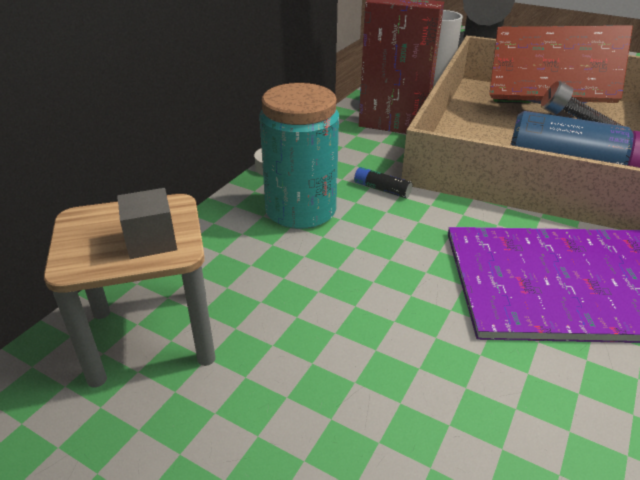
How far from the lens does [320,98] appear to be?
55.9 centimetres

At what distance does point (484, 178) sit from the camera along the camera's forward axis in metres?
0.651

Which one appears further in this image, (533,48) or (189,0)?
(189,0)

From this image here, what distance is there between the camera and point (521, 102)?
89.4cm

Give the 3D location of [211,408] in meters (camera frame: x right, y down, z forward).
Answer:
(-0.084, 0.131, 0.428)

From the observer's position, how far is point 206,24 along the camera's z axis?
0.999 metres

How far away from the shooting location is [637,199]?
0.597 meters

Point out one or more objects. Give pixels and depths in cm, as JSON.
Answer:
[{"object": "box", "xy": [398, 61], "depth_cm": 75.5}]

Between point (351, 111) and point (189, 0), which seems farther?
point (189, 0)

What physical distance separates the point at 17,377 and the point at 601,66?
0.783 metres

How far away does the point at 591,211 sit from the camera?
624 millimetres

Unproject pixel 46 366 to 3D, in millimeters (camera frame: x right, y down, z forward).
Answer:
(-228, 105, 460)

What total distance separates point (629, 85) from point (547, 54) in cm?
21.4

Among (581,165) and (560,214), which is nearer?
(581,165)

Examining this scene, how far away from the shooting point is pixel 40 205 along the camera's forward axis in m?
0.809

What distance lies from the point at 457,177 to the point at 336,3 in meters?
0.900

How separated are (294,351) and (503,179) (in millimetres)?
333

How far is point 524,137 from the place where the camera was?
0.664 m
